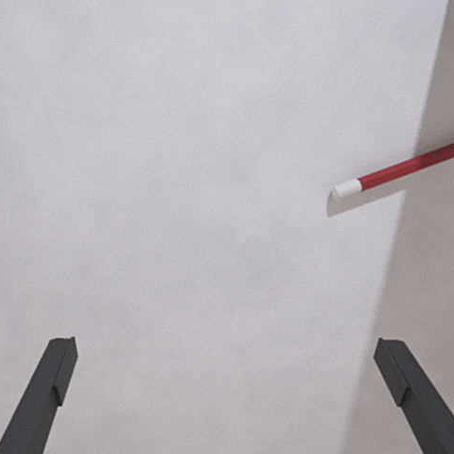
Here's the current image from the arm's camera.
remaining end effector advance to the pencil at pixel x=417, y=164? A rough figure will do.
approximately 10 cm
Tell me the sideways offset of the pencil at pixel x=417, y=164 relative to the end effector. A rough figure will do.
right: 10 cm
